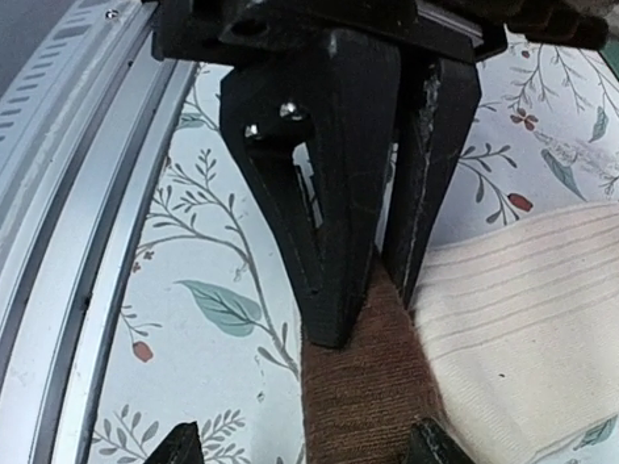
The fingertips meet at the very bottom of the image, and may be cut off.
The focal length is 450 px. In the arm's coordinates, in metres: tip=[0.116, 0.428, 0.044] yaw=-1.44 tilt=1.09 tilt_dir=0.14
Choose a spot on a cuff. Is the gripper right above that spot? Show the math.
Cuff: at (369, 412)
Spot straight below the gripper: (306, 445)
Error right in the image ~ 0.016 m
Error up in the image ~ 0.007 m
Image right, in the arm's axes = (cos(yaw), sin(yaw)) = (cos(-1.44), sin(-1.44)) = (0.130, -0.991)
Image up, in the arm's axes = (-sin(yaw), cos(yaw)) = (0.991, 0.130)
Move = error right * image right + error up * image up = 0.016 * (0.130, -0.991) + 0.007 * (0.991, 0.130) = (0.009, -0.015) m
Goal = tip + move = (0.116, 0.428) + (0.009, -0.015) = (0.125, 0.413) m
Distance to move = sqrt(0.009**2 + (-0.015)**2) = 0.017 m
Lined up (within 0.02 m)? 0.017 < 0.02, so yes
